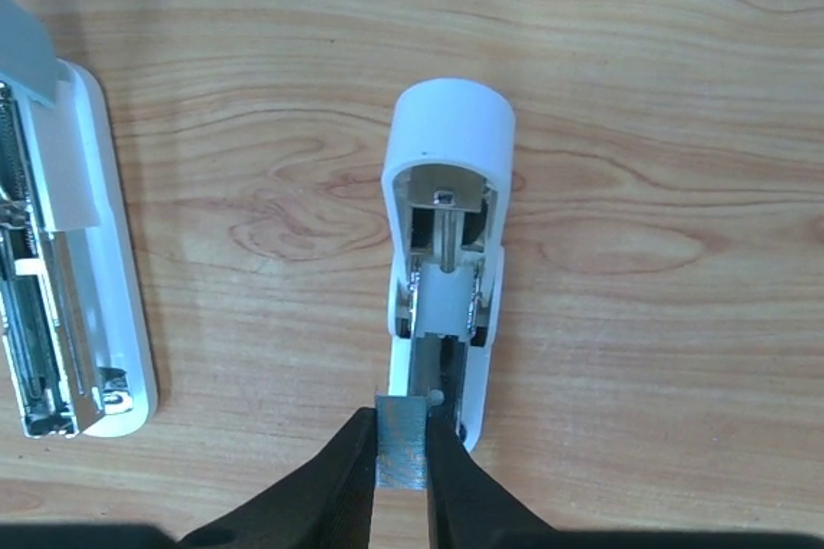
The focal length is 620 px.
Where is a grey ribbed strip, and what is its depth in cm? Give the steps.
Position in the image: (401, 449)
Edges: (401, 397), (401, 489)
Apparent span = 489 - 397 = 92 px
True span ≈ 2.2 cm
Depth = focal length · true span / apparent span = 620 · 2.2 / 92 = 14.8 cm
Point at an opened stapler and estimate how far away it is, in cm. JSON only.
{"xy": [51, 246], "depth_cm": 15.3}
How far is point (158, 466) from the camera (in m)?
0.198
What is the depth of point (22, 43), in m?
0.138
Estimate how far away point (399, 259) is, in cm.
14.0
